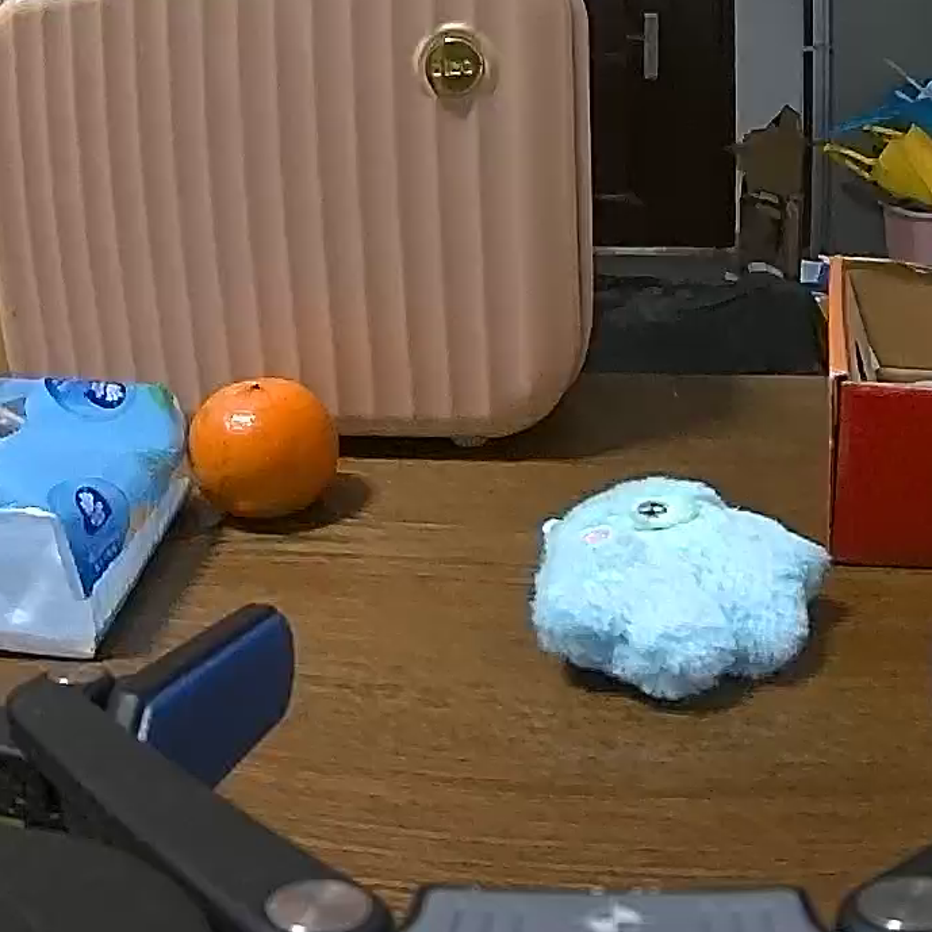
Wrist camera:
How far away does the pink ribbed suitcase sit from the point where this was shot in cm? Round it. 42 centimetres from the camera.
How far away does the blue plush toy sit from the point where this was shot in cm? Round it. 29 centimetres from the camera.
How far away does the blue tissue pack at (18, 533) sit from the point where this was shot in cm? Round it. 28 centimetres from the camera.
How far off is the blue plush toy at (664, 587) from the blue tissue pack at (18, 533) in cm? Round it. 20 centimetres
